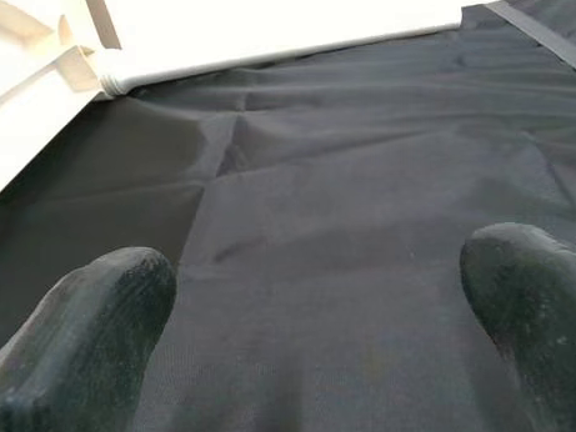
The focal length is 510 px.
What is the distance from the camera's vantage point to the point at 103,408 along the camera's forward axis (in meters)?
0.07

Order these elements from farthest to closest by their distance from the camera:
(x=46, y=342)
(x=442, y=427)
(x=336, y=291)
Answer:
(x=336, y=291), (x=442, y=427), (x=46, y=342)

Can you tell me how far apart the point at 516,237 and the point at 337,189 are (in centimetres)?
25.3

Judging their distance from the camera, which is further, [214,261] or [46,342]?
[214,261]

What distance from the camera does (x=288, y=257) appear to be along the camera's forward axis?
0.29m

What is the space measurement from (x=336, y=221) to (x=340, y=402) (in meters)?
0.13

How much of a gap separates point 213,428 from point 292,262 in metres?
0.11

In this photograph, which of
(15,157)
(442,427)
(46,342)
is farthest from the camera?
(15,157)

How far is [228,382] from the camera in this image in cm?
22.0

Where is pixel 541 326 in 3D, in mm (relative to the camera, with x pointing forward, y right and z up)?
(75, 37, -16)

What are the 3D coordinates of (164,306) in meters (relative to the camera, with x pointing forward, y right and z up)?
(0.096, -0.024, -0.017)

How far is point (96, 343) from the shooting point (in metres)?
0.07

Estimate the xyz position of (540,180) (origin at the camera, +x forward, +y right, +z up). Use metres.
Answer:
(0.307, 0.152, 0.022)

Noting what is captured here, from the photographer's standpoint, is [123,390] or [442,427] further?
[442,427]

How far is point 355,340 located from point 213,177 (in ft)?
0.65

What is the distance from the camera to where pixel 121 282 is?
80mm

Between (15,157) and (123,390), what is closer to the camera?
(123,390)

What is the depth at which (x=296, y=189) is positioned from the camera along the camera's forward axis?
35.1 cm

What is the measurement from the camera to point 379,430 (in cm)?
18.9

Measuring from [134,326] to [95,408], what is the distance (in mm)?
16

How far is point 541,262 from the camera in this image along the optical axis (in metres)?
0.08

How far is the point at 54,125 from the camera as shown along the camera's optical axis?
0.45 meters

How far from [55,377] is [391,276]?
0.21 metres
